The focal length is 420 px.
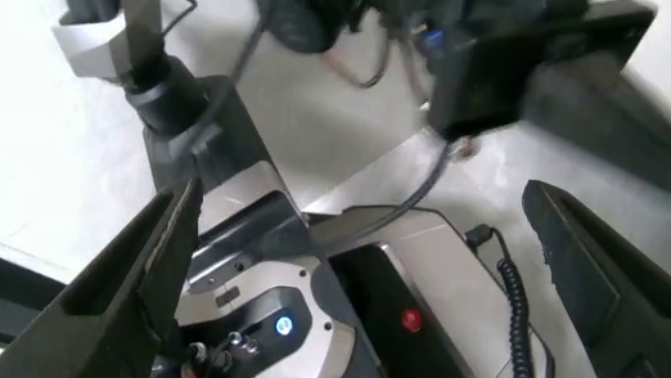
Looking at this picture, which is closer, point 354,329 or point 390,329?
point 354,329

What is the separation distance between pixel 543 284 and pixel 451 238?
0.18m

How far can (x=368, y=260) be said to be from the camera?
825 millimetres

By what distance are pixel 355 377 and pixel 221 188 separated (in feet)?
1.04

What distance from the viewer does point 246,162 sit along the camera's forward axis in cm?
64.2

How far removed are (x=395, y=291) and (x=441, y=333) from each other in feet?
0.36

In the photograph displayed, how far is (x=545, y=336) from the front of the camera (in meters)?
0.70

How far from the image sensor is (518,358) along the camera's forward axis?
69.7cm

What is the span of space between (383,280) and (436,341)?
142mm

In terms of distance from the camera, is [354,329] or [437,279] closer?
[354,329]

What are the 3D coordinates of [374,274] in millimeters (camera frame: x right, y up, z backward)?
(75, -164, -804)

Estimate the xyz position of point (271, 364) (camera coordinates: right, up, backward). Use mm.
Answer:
(-81, -223, -530)

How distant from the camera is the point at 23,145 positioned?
2.616 feet

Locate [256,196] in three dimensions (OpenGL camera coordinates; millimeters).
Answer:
(-110, -10, -592)

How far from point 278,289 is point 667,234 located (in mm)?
631

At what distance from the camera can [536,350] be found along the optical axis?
702mm

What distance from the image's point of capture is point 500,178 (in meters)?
0.84

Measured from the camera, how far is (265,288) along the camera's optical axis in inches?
22.49

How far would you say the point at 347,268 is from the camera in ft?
2.70

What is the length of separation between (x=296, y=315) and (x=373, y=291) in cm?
26.8

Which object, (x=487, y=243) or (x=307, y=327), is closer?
(x=307, y=327)
